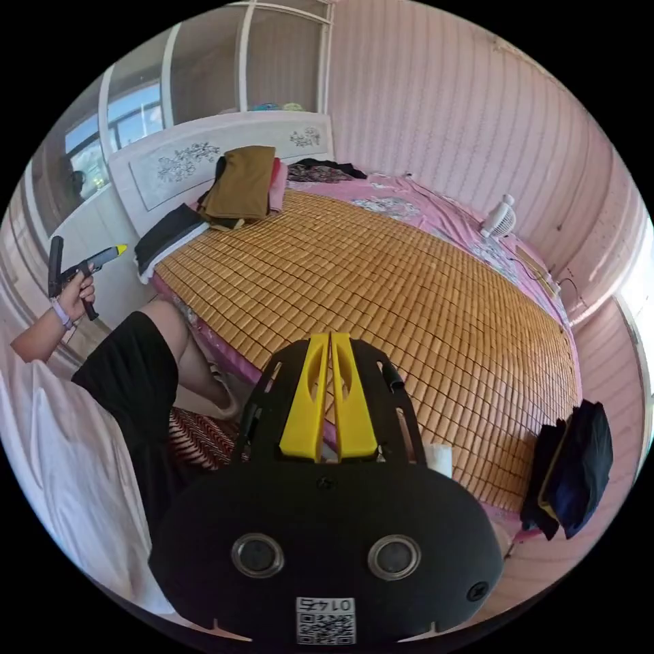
> what is distance of the bed located at (381, 286) to the camera
In mm, please. Return JSON.
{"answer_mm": 440}
> what is distance of the spot at pixel (391, 172) to the camera
In mm, please. Return JSON.
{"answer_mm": 1214}
> what is distance of the spot at pixel (249, 334) to the camera
In mm, please. Return JSON.
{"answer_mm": 345}
> what is distance of the spot at pixel (192, 448) to the camera
In mm, please. Return JSON.
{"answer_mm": 248}
> what is distance of the spot at pixel (363, 407) to the camera
In mm, please. Return JSON.
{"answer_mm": 71}
> what is distance of the spot at pixel (270, 236) to the camera
In mm, please. Return JSON.
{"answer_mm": 535}
> what depth is the spot at pixel (426, 407) at
In mm, please. Return JSON.
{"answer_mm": 289}
